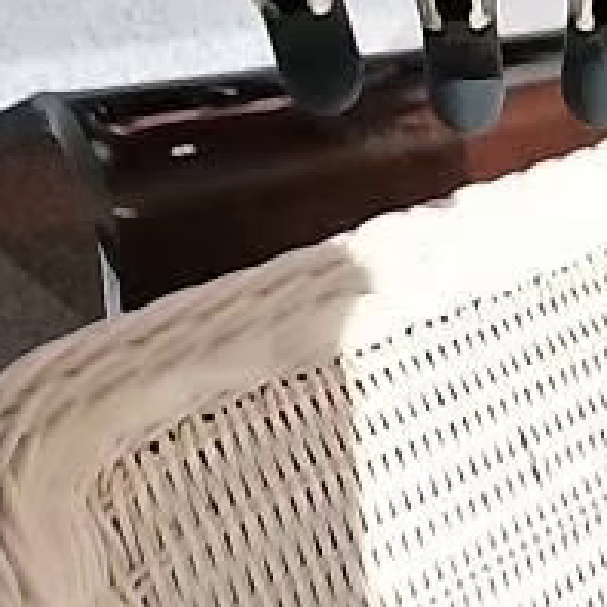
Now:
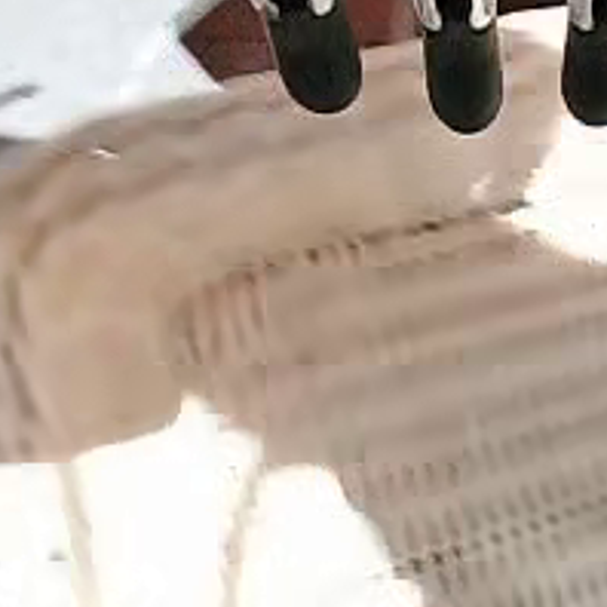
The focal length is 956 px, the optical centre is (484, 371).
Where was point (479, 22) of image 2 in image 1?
on the gripper
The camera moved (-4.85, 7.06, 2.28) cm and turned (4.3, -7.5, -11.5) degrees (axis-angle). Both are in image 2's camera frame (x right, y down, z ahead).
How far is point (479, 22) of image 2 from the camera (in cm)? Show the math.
In image 1: it moves with the camera, so can't triangulate
Estimated depth ≈ 15.9 cm
